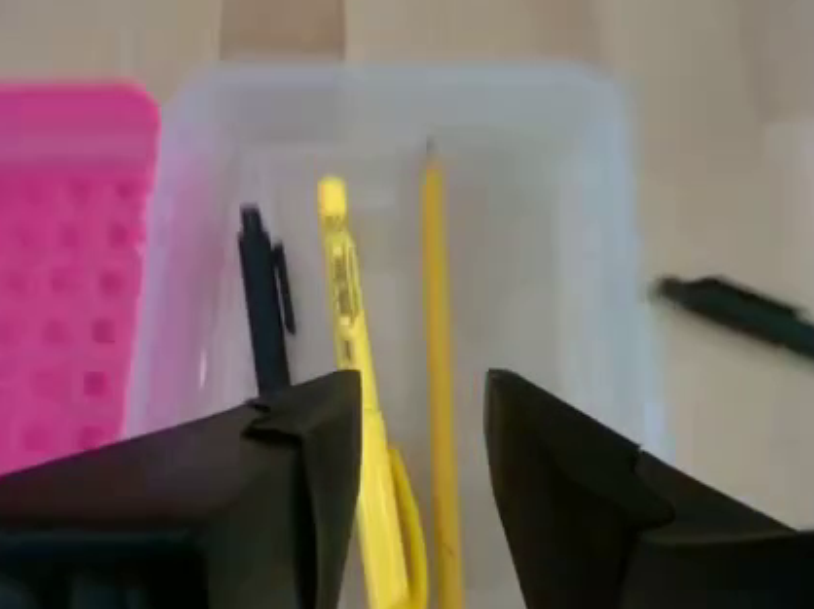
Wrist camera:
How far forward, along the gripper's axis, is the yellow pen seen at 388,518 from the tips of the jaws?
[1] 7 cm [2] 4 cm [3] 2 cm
2
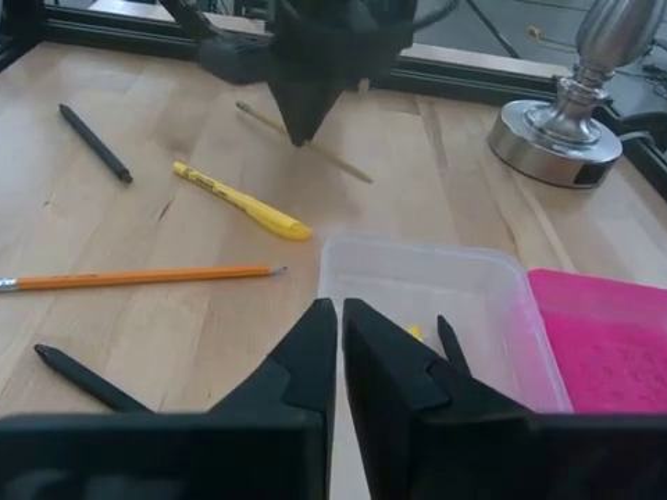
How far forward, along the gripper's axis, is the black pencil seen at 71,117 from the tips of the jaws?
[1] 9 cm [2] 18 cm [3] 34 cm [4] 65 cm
3
